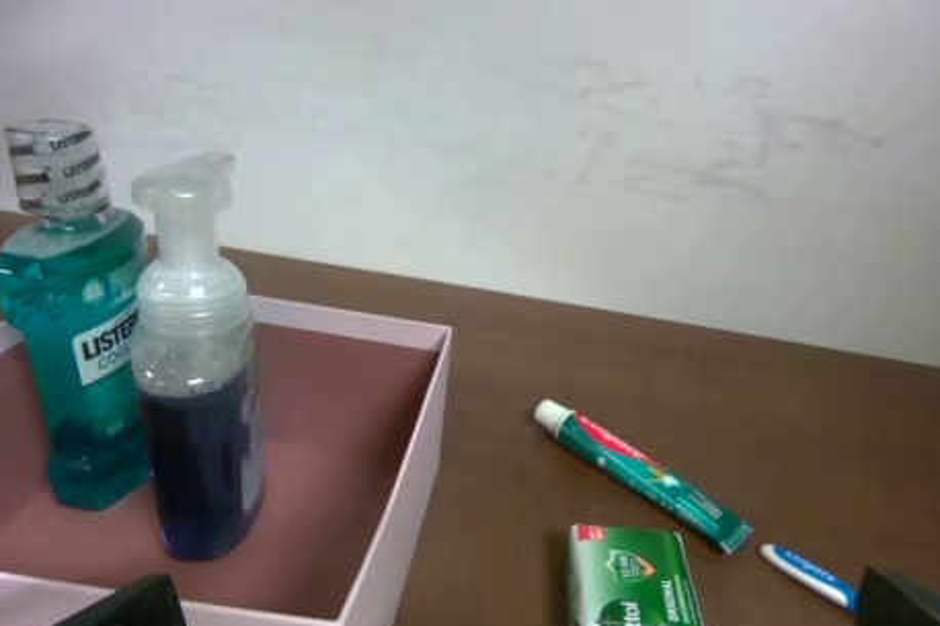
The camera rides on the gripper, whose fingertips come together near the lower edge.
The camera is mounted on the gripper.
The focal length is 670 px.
What's the along-axis gap between the gripper tips and the mouthwash bottle at (68,263)? Answer in a sentence. Answer: It's 0.19 m.
Relative to where the hand is now, is the mouthwash bottle at (68,263) left or right? Tell me briefly. Answer: Looks like left.
